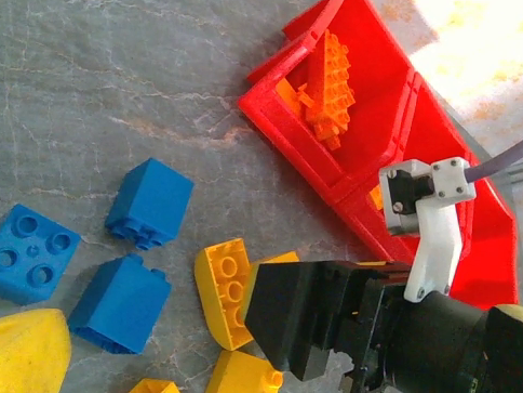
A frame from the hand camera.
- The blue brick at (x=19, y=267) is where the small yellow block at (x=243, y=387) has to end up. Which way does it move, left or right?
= left
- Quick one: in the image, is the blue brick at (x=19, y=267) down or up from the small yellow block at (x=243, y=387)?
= up
